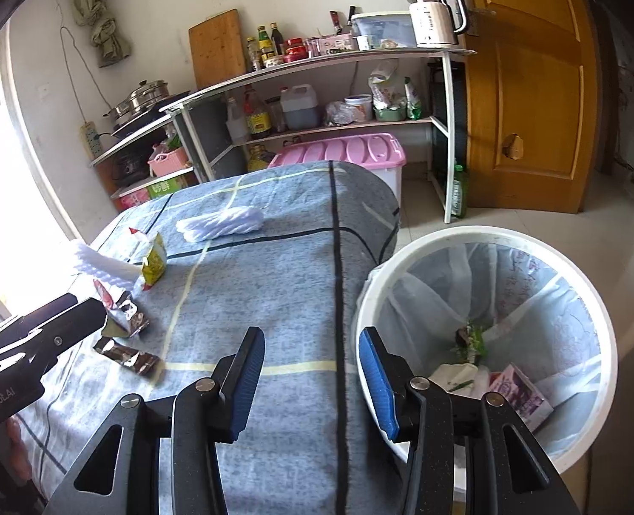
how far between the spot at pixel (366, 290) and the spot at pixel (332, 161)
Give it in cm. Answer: Approximately 28.0 cm.
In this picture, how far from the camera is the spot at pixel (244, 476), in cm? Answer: Approximately 11.2 cm.
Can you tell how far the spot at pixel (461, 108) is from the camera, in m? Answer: Approximately 0.843 m.
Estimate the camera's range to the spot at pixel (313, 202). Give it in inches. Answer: Approximately 12.6 in.
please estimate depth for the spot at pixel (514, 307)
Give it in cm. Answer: Approximately 24.1 cm.
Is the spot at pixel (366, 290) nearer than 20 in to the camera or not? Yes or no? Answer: Yes.
